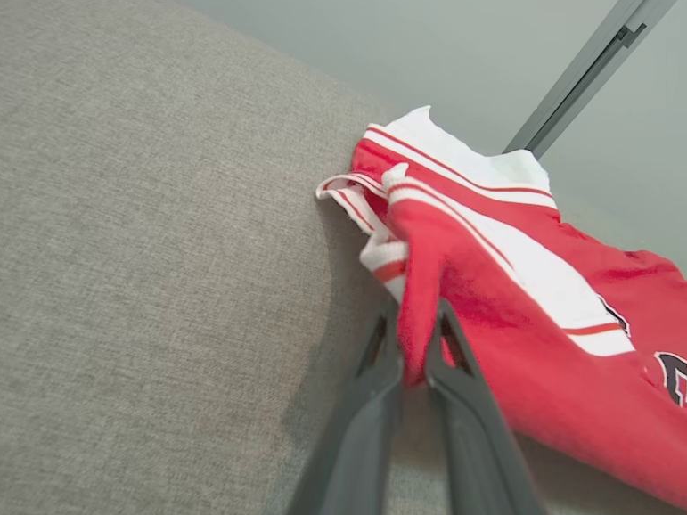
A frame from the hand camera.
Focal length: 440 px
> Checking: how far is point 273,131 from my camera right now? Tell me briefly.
Around 10.6 inches.
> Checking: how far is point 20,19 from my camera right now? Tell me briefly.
Around 10.2 inches.
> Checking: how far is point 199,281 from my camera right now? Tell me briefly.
Around 7.3 inches.
